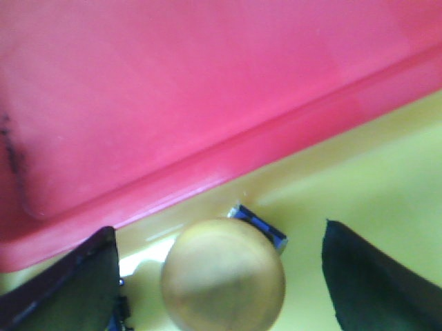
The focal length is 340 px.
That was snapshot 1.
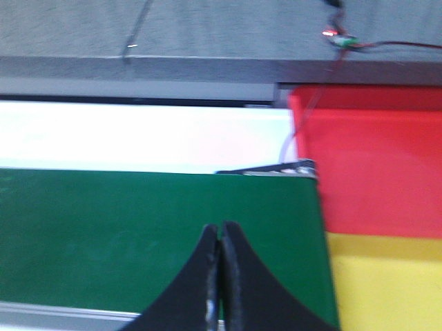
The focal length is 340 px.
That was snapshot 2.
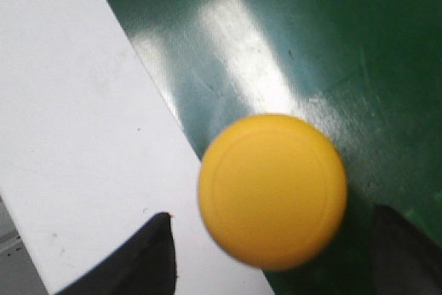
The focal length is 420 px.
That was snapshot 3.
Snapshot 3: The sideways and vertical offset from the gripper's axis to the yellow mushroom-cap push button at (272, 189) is 0.002 m left and 0.016 m up.
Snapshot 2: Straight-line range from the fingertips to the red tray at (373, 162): 0.407 m.
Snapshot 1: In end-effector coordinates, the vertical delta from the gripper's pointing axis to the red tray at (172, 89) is 0.039 m up.
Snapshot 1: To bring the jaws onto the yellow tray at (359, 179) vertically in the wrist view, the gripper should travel 0.001 m up.
